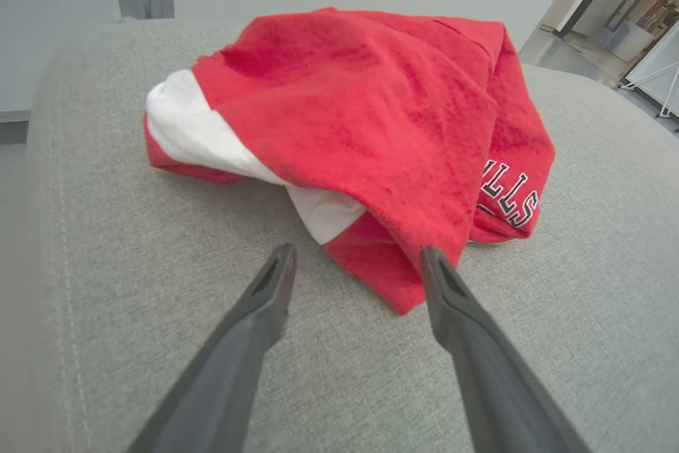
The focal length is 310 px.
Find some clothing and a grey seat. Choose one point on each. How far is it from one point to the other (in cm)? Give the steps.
Clothing: at (361, 107), depth: about 12.5 cm
Grey seat: at (604, 294), depth: about 21.8 cm
Offset across the image: about 20.2 cm
Depth offset = 21.8 - 12.5 = 9.3 cm
Distance = sqrt(offset across the image^2 + depth offset^2) = sqrt(20.2^2 + 9.3^2) = 22.2 cm
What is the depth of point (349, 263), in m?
0.154
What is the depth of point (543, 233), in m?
0.235
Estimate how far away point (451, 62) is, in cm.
15.0
